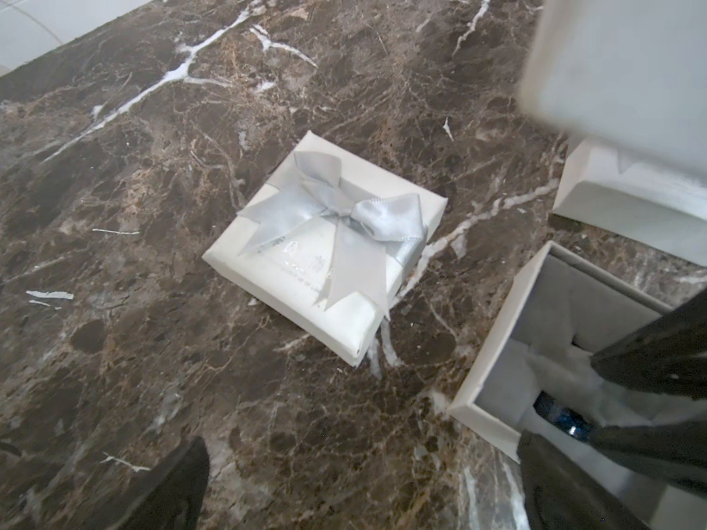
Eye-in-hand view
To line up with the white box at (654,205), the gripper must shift right.
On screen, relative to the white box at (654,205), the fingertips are lower.
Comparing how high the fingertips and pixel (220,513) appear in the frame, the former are higher.
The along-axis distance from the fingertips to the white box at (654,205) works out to 7.9 centimeters.
